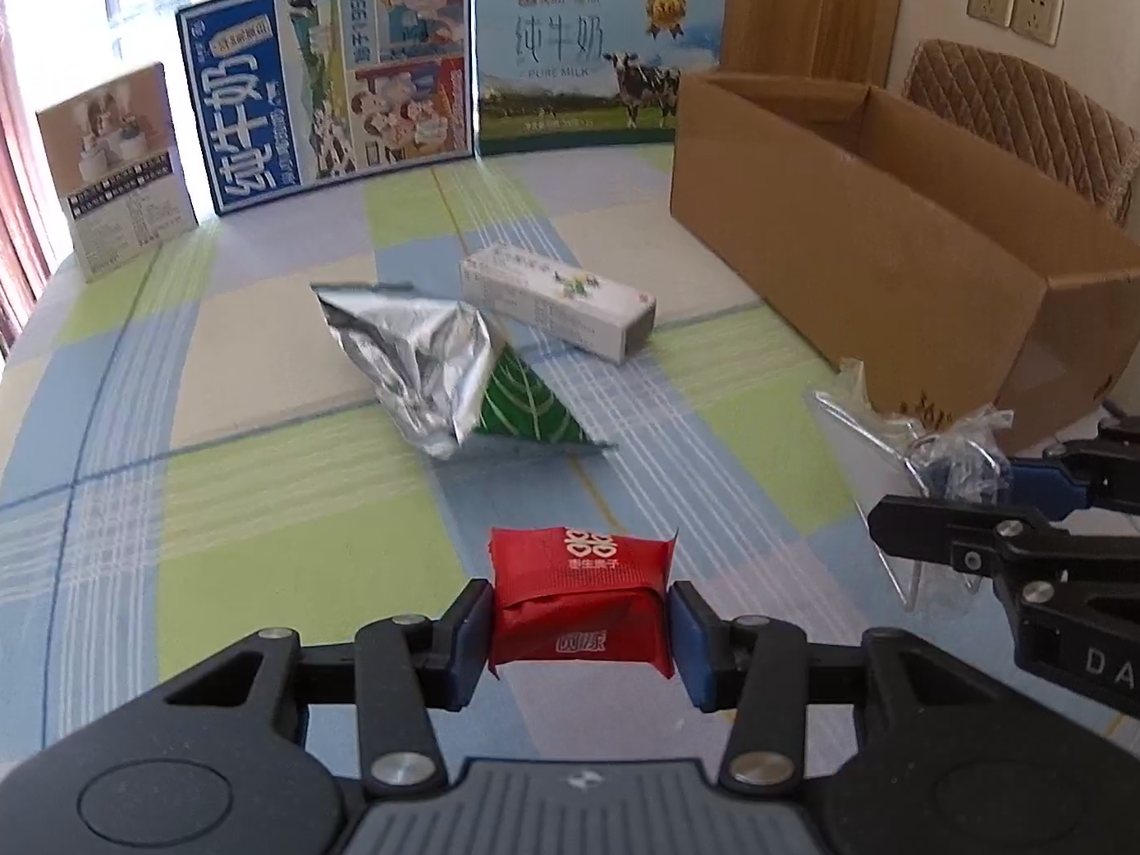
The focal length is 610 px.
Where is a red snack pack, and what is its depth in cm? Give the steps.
Pixel: (574, 595)
Endpoints: (579, 659), (584, 531)
Apparent size = √((584 − 579)² + (659 − 531)²) = 128 px
Actual size ≈ 3.3 cm
Distance from the camera = focal length × actual size ÷ apparent size = 610 × 3.3 ÷ 128 = 15.7 cm
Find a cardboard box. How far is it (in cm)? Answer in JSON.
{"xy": [912, 246], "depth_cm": 26.5}
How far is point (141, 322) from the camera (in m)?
0.385
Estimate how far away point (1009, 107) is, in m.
0.629
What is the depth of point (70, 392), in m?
0.326
